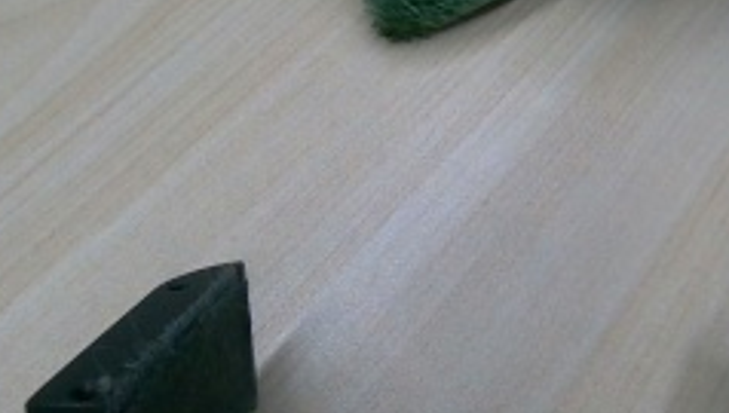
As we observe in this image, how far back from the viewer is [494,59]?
137 mm

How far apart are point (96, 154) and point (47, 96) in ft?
0.066

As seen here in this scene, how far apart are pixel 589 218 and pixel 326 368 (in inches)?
2.06

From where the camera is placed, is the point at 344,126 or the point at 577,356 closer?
the point at 577,356

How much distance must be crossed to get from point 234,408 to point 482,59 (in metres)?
0.087

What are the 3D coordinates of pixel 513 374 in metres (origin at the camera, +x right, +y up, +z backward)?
(0.023, -0.027, -0.101)

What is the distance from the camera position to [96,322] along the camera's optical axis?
0.378 feet

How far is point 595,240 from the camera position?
112mm

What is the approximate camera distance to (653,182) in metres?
0.117

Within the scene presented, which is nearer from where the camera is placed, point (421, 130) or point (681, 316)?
point (681, 316)

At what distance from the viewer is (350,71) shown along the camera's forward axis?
140 millimetres

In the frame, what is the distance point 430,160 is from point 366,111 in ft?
0.057

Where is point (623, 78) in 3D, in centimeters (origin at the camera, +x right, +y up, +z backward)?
(5.2, 2.6, -13.1)

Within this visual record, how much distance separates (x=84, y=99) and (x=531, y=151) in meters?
0.089

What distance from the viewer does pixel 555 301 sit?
107 mm

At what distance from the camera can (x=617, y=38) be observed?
137 millimetres

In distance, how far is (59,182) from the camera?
0.132 metres

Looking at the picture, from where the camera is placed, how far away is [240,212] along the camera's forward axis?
124 millimetres

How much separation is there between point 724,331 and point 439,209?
0.172ft

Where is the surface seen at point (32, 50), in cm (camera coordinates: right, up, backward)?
(-6.8, 3.2, -15.2)
